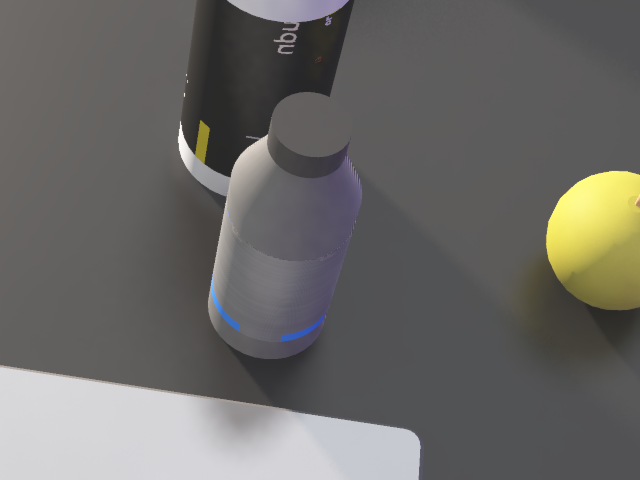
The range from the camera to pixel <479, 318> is 0.68 m.
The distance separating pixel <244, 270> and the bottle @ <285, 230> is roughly 0.04 m.
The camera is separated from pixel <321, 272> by 0.61 m.
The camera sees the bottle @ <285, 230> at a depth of 0.58 m.
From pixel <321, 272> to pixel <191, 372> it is 0.08 m.
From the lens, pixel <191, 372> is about 0.65 m away.
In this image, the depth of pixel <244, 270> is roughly 0.61 m.
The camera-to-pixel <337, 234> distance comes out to 0.59 m.
